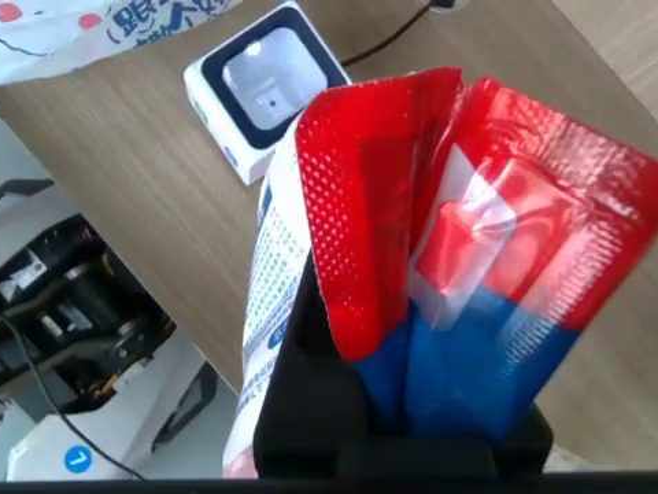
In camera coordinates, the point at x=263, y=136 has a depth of 0.333 metres.
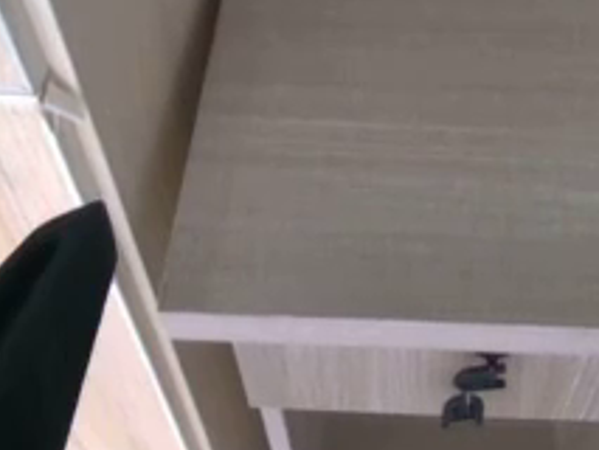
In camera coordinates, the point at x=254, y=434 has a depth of 0.908 metres.
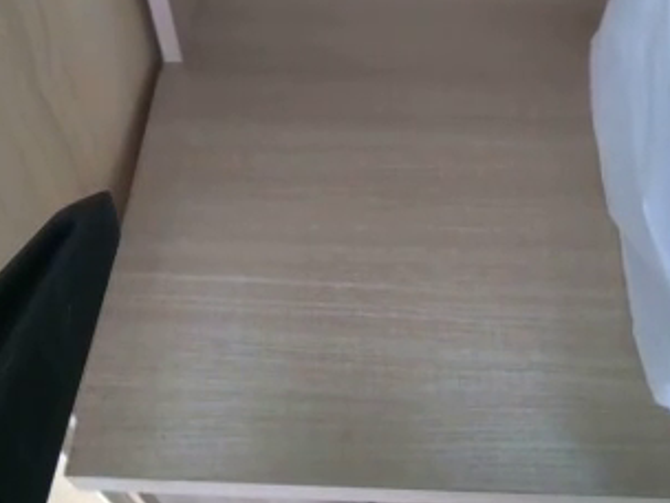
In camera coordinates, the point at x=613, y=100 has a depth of 0.498 metres.
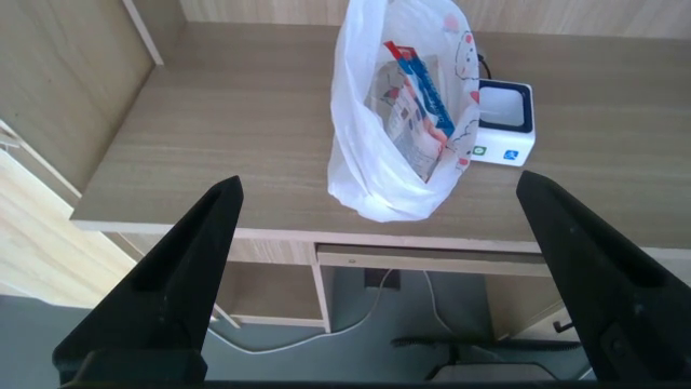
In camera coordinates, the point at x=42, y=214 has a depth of 0.549 metres.
